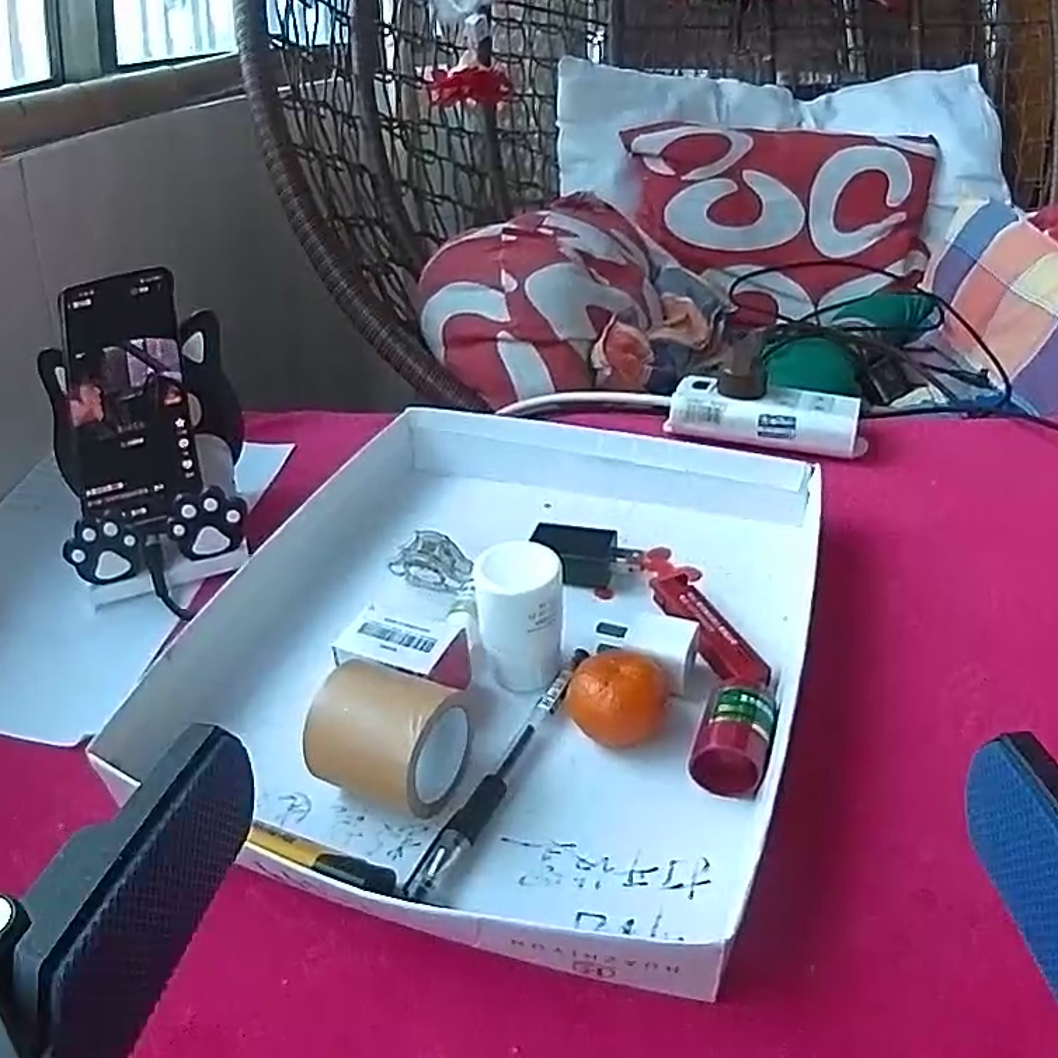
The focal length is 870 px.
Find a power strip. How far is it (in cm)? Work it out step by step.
Pixel: (768, 418)
Edge pixels: (667, 403), (861, 431)
Size in pixels = √((861 - 667)² + (431 - 403)²) = 196 px
Actual size ≈ 12.7 cm
Distance from the camera = focal length × actual size / size in pixels = 870 × 12.7 / 196 = 56.4 cm
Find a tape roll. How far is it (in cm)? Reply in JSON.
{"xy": [386, 738], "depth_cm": 28.8}
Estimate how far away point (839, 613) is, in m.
0.414
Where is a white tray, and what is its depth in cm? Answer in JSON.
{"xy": [768, 570], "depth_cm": 44.3}
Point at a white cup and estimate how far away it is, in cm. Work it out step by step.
Pixel: (519, 615)
Edge pixels: (514, 540), (517, 693)
Size in pixels = √((517 - 514)² + (693 - 540)²) = 153 px
Actual size ≈ 6.6 cm
Distance from the camera = focal length × actual size / size in pixels = 870 × 6.6 / 153 = 37.5 cm
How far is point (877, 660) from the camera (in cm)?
38.3
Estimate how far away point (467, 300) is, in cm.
63.2
